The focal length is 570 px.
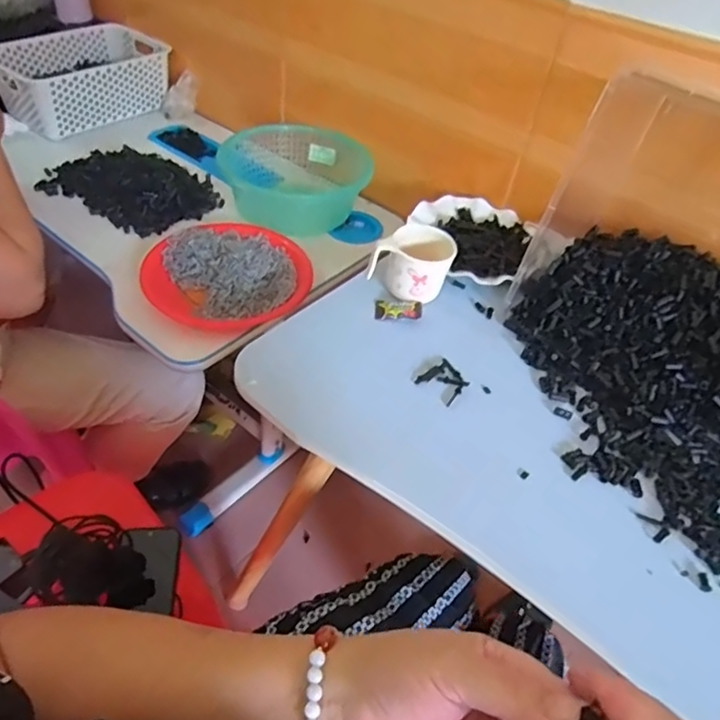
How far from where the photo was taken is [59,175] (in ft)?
3.261

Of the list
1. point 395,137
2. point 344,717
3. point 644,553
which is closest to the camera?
point 344,717

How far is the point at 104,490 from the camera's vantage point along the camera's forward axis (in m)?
0.821

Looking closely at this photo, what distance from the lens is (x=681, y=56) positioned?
0.651m

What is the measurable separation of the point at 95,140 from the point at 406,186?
26.08 inches

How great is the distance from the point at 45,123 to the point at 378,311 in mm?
815

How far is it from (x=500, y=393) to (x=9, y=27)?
136.2 cm

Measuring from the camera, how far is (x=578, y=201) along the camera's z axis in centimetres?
76.9

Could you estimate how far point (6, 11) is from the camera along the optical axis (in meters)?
1.188

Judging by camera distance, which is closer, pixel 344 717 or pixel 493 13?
pixel 344 717

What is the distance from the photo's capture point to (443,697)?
0.844ft

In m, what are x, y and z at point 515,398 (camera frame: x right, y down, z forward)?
(0.169, 0.043, 0.640)

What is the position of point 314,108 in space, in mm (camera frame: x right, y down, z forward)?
(-85, -457, 1046)

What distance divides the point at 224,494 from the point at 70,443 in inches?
16.25

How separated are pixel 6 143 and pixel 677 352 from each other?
1122 mm

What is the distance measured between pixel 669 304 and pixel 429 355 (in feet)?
0.913

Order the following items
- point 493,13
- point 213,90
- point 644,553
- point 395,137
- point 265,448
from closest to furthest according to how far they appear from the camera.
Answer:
1. point 644,553
2. point 493,13
3. point 395,137
4. point 213,90
5. point 265,448

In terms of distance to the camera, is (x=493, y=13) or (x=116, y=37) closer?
(x=493, y=13)

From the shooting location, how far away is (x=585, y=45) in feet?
2.250

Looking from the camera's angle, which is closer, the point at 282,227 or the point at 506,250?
the point at 506,250

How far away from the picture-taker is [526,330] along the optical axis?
2.319ft

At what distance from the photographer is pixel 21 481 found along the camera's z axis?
879 millimetres

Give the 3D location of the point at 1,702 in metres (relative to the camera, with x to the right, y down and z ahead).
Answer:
(-0.159, 0.152, 0.244)
